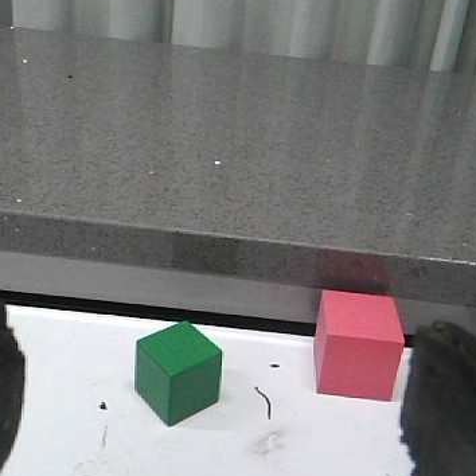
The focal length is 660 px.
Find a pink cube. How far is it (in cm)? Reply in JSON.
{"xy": [358, 344], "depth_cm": 50.6}
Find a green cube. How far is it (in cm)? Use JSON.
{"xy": [179, 363], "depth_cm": 47.7}
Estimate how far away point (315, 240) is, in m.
0.561
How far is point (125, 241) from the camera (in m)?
0.567
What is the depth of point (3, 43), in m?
1.033
